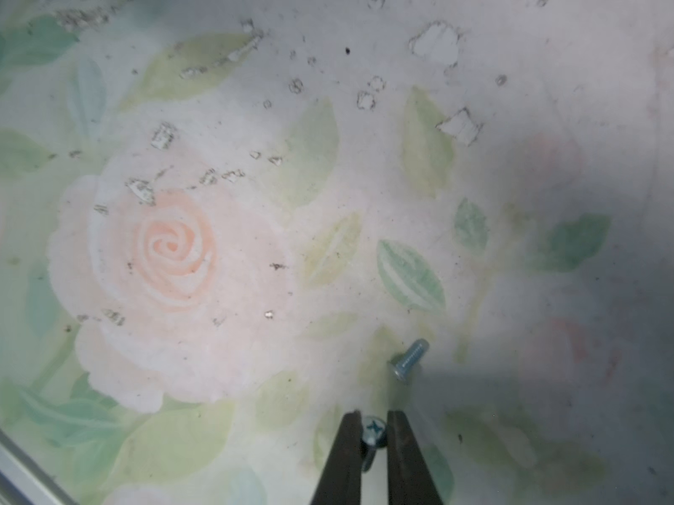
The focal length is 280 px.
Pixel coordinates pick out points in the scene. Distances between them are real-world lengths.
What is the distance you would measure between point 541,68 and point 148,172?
175 millimetres

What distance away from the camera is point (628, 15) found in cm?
10.8

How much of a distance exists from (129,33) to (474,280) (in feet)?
0.609

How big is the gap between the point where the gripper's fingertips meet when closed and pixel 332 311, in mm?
42

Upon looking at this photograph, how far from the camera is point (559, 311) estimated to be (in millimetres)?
107

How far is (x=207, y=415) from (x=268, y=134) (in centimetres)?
11.8

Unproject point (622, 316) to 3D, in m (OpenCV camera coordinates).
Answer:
(0.116, 0.024, 0.103)

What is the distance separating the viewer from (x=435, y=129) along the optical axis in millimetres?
119

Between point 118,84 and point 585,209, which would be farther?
point 118,84

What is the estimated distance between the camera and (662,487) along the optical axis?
0.098 metres

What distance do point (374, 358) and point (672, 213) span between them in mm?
133

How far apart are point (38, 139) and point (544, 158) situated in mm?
225

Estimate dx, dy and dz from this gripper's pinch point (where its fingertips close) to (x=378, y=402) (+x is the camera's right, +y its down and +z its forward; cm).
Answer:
(0.8, 0.6, 2.3)

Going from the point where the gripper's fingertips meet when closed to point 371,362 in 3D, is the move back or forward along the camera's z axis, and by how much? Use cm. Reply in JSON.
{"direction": "forward", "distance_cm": 2.5}

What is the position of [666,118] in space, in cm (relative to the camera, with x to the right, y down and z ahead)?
(13.4, -5.1, 10.4)

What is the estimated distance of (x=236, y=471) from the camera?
0.125 m

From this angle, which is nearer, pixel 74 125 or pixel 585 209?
pixel 585 209

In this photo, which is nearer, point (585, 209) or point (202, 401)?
point (585, 209)

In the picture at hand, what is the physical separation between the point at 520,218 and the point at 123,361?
182 mm

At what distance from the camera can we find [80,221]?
14.1 cm

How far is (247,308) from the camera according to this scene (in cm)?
12.8

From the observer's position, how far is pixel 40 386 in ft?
0.462

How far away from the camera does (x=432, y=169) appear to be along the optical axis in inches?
4.65

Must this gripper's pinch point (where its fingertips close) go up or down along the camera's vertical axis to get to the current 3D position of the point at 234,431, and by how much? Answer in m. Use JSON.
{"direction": "down", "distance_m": 0.019}

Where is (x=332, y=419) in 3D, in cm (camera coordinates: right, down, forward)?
(-0.1, 6.6, 12.0)
